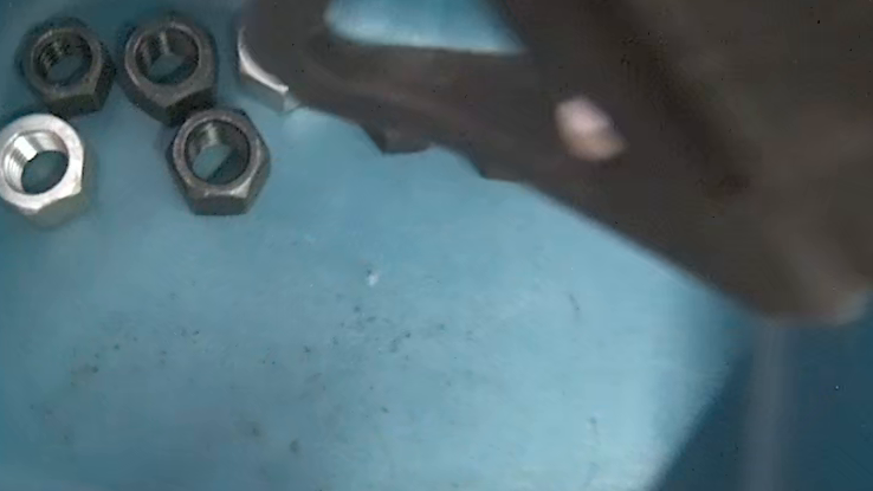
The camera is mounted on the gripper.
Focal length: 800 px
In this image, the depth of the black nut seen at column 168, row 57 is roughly 218 millimetres.
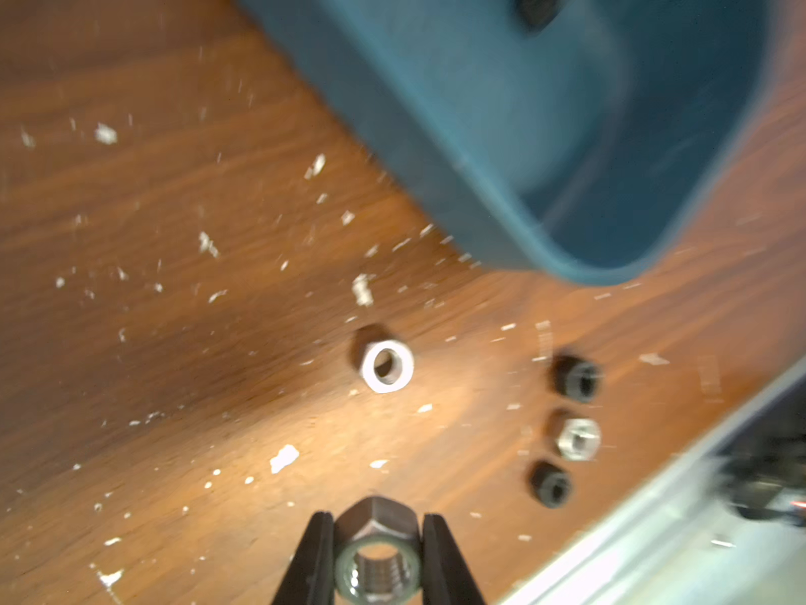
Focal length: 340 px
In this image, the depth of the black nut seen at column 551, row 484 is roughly 204 millimetres.
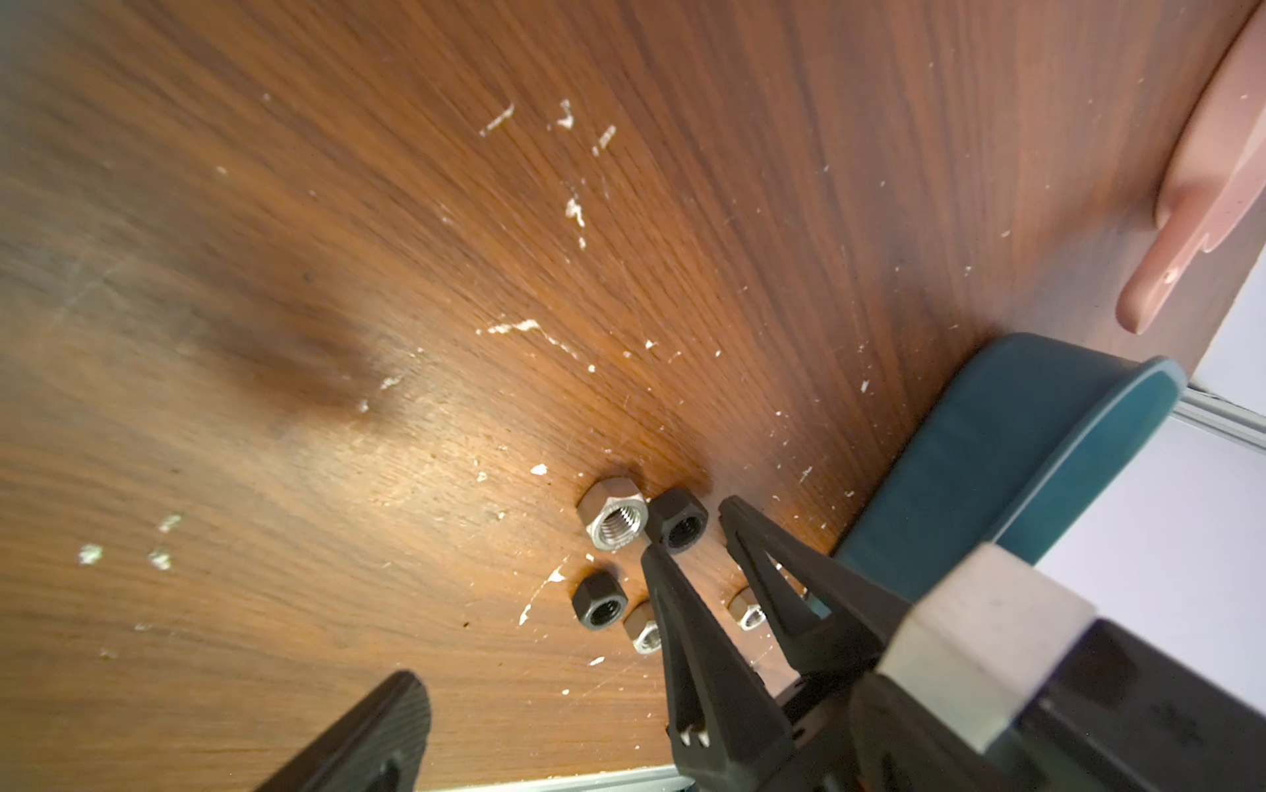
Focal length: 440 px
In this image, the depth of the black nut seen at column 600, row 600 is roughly 188 millimetres.
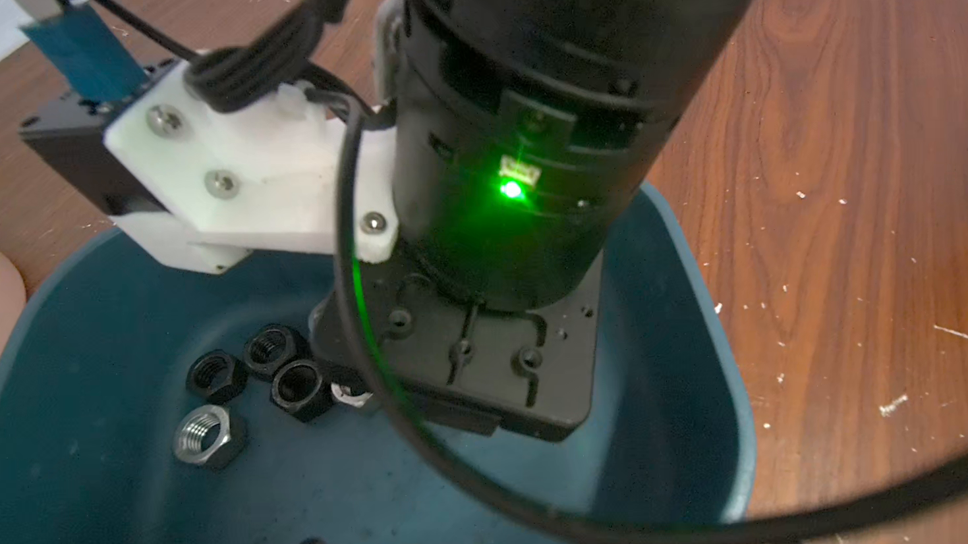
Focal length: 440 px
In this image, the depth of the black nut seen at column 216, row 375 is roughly 211 millimetres.
